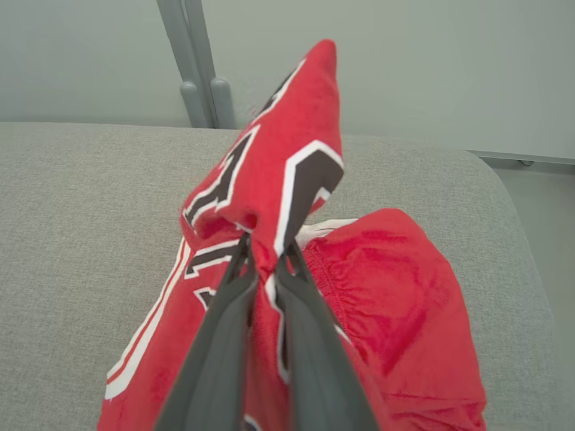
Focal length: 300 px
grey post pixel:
column 195, row 66
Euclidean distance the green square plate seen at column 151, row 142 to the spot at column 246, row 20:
Not in view.
